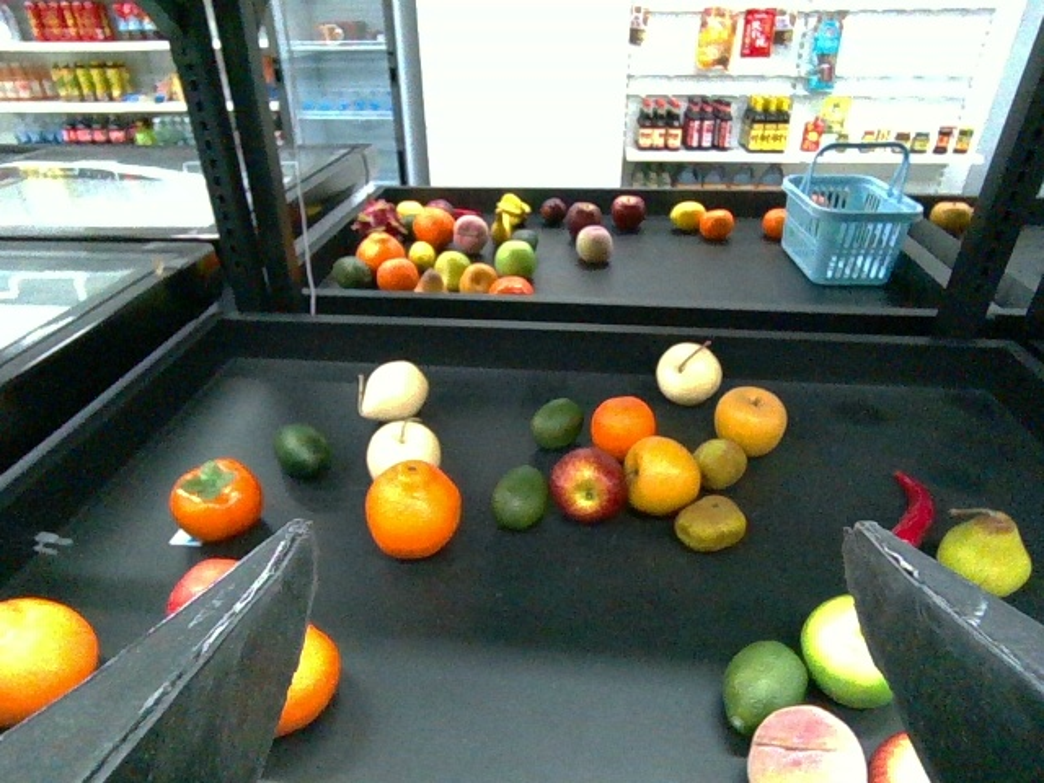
<question>If you scatter-plot the objects' pixel coordinates on matplotlib's default y-up axes without inverting them, which of the red apple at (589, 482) or the lemon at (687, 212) is plotted lower?</question>
<answer>The lemon.</answer>
<question>If this photo were flipped top-to-bottom, would the lemon be to the left or right of the red chilli?</question>
<answer>Left.</answer>
<question>In the camera image, the lemon is present on which side of the red chilli: left or right?</question>
<answer>Left.</answer>
